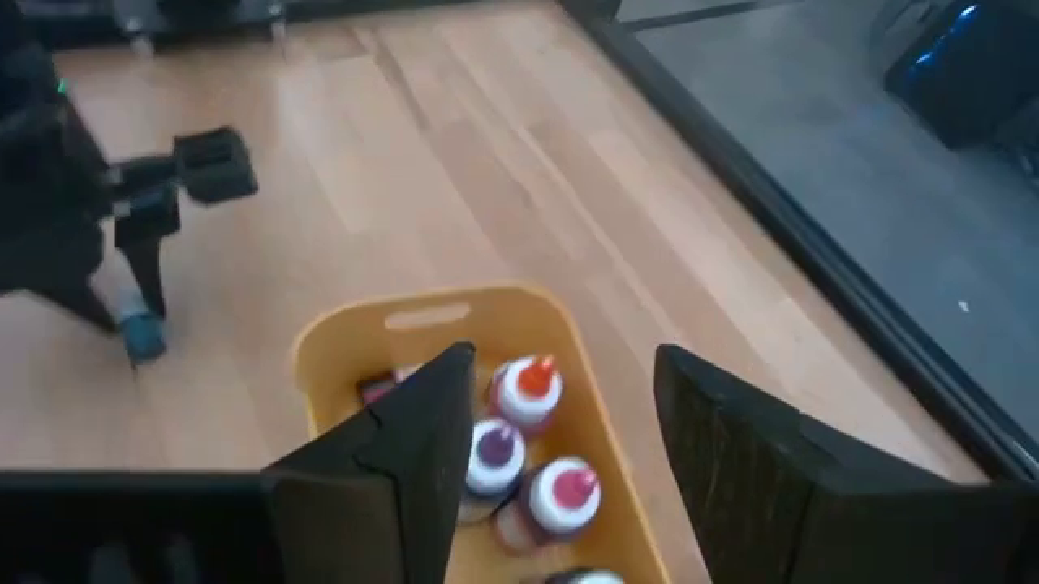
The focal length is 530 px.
(1) Which is the closer of the two, the white cap located at column 560, row 518 or the shallow orange tray located at column 380, row 334?
A: the shallow orange tray B: the white cap
Solution: B: the white cap
(2) In the real world, how wide is the white cap located at column 560, row 518?
A: 60 mm B: 15 mm C: 30 mm D: 7 mm
Solution: C: 30 mm
